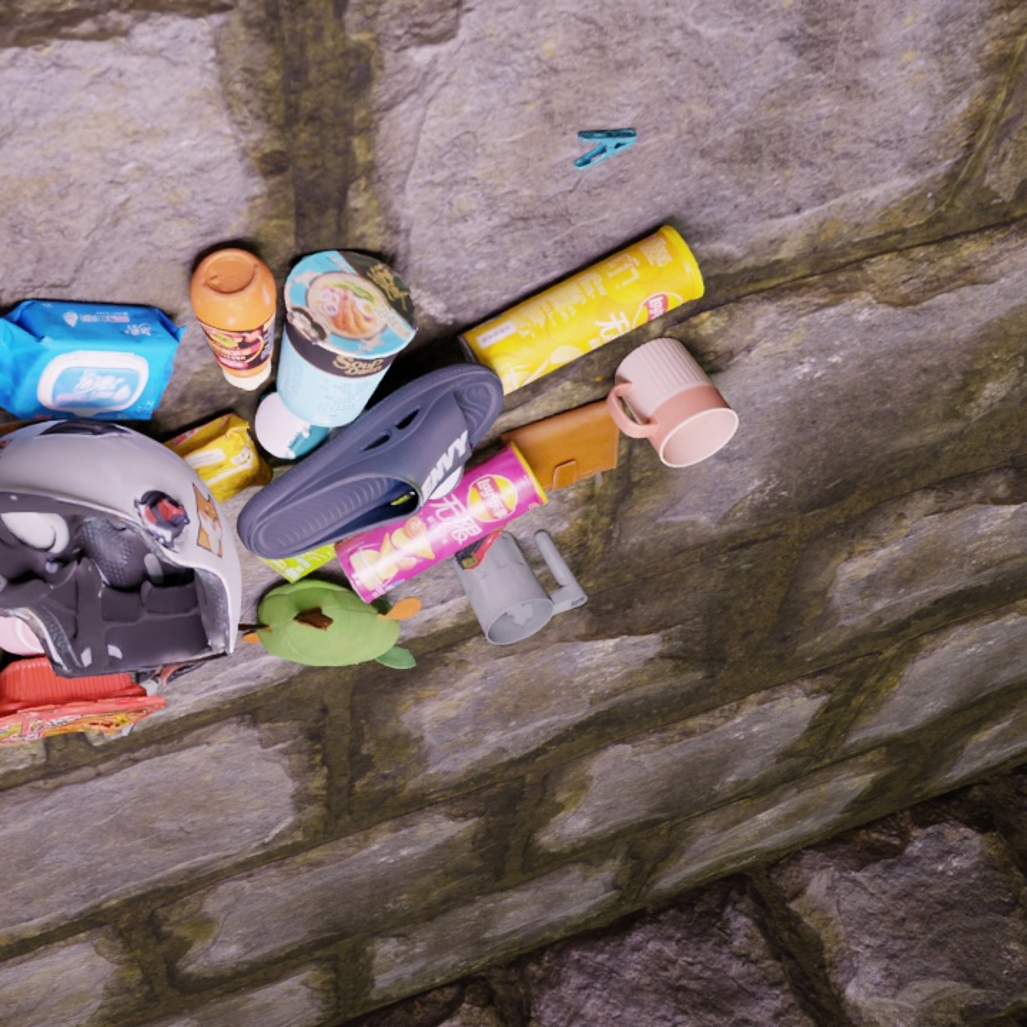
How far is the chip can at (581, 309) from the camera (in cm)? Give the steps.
Edge pixels: (485, 366), (693, 254)
Physical size across the line of sight ≈ 21.2 cm
Size in pixels = √((693 − 485)² + (366 − 254)²) = 236 px
Focal length ≈ 1310 px
Depth = focal length × physical size / size in pixels = 1310 × 21.2 / 236 = 117.7 cm
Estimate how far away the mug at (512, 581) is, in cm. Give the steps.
Edge pixels: (473, 610), (562, 556)
Physical size across the line of sight ≈ 11.8 cm
Size in pixels = √((562 − 473)² + (610 − 556)²) = 104 px
Depth = focal length × physical size / size in pixels = 1310 × 11.8 / 104 = 148.6 cm
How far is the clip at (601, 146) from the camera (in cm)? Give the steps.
Edge pixels: (577, 138), (637, 134)
Physical size across the line of sight ≈ 4.9 cm
Size in pixels = √((637 − 577)² + (138 − 134)²) = 60 px
Depth = focal length × physical size / size in pixels = 1310 × 4.9 / 60 = 107.0 cm
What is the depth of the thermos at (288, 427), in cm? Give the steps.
Edge pixels: (261, 401), (443, 492)
Physical size across the line of sight ≈ 18.9 cm
Size in pixels = √((443 − 261)² + (492 − 401)²) = 203 px
Depth = focal length × physical size / size in pixels = 1310 × 18.9 / 203 = 122.0 cm
